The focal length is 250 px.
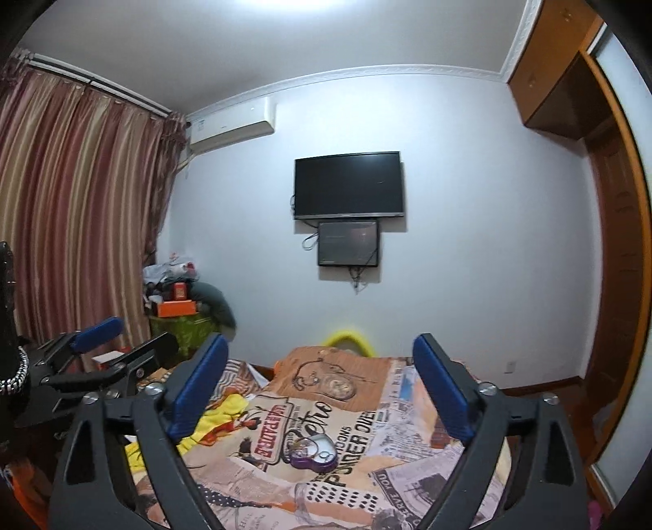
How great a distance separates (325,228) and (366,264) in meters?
0.351

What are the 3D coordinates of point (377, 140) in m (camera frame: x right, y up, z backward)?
(0.422, 0.898, -1.563)

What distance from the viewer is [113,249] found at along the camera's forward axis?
1.449 metres

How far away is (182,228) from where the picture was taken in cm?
207.6

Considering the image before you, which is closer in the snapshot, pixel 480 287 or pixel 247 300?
pixel 480 287

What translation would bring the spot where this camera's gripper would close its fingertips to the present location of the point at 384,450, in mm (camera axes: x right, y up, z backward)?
(139, -342, -286)

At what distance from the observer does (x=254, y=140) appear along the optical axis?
1854 millimetres

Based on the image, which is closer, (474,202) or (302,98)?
(474,202)

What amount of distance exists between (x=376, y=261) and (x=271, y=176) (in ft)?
3.305

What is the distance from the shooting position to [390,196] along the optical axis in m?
1.488

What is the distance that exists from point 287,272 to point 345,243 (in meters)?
0.475

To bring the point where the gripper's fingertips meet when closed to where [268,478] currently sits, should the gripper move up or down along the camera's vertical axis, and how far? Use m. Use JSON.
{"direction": "down", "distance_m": 0.365}

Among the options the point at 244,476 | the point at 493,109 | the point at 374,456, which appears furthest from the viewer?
the point at 493,109

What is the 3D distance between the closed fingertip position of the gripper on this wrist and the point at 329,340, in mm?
1633

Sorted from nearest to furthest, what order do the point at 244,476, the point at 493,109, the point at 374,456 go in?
the point at 244,476
the point at 374,456
the point at 493,109

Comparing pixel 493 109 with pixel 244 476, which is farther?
pixel 493 109

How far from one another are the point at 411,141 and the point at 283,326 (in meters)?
1.608

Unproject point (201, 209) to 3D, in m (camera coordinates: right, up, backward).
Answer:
(-1.013, 0.525, -2.007)

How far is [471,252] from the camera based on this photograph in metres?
1.405

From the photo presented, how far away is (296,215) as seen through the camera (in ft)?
5.489

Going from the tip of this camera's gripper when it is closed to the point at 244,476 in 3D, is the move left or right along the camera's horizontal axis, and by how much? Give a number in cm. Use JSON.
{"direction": "left", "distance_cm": 14.0}

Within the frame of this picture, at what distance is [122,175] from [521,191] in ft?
9.869

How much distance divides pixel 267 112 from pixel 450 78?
150.5 cm

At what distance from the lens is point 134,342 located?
1.506 m

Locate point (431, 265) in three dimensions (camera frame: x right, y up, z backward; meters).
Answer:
(0.723, 0.029, -1.490)

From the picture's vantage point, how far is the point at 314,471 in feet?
1.261

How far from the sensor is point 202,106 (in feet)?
6.338
